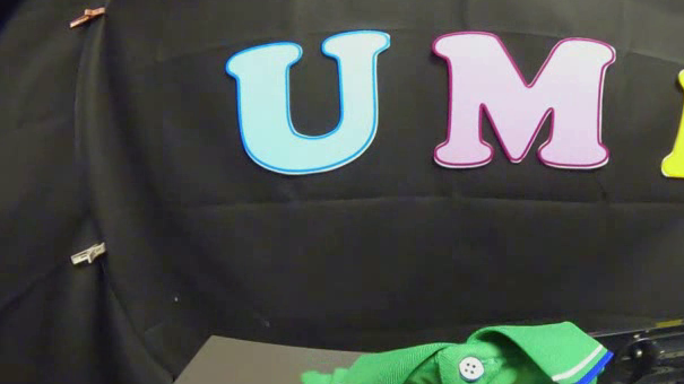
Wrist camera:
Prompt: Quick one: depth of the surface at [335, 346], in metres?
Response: Roughly 0.860 metres.

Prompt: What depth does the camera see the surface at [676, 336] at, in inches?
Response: Roughly 9.9 inches.

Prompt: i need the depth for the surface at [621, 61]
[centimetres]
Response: Roughly 53.7 centimetres.

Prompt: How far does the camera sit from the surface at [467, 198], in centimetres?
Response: Roughly 70.1 centimetres.

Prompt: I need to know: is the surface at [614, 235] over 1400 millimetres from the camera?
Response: No.

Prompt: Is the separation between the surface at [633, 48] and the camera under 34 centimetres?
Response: No.

